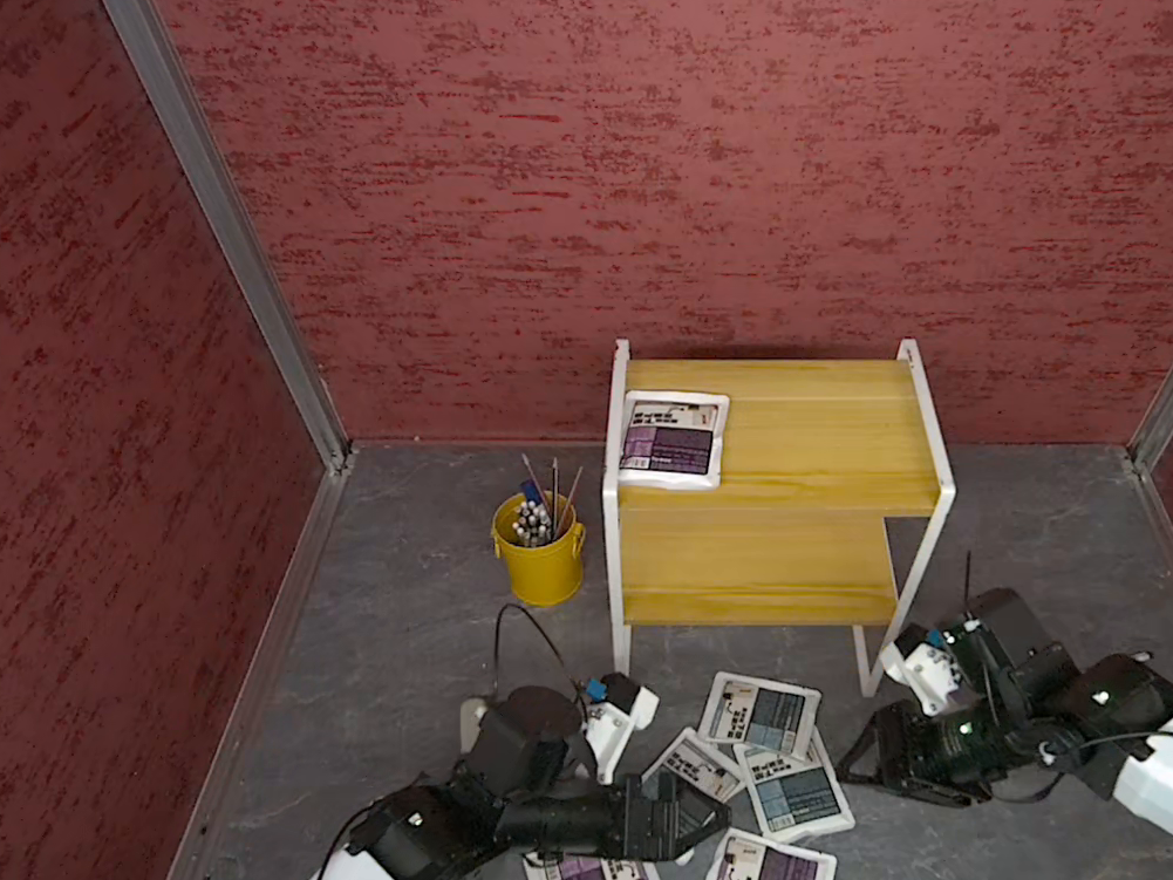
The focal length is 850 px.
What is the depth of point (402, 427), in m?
1.256
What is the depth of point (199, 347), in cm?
94.9
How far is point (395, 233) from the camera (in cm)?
100.9
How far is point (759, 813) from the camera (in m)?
0.887
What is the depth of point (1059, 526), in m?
1.150
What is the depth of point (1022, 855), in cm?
87.3
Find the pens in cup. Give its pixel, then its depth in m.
(537, 524), 0.925 m
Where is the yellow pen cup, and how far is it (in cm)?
(549, 574), 102.7 cm
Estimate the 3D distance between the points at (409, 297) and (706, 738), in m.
0.661
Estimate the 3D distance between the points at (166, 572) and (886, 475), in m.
0.738
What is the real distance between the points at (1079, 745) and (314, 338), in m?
1.031
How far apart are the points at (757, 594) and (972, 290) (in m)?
0.498
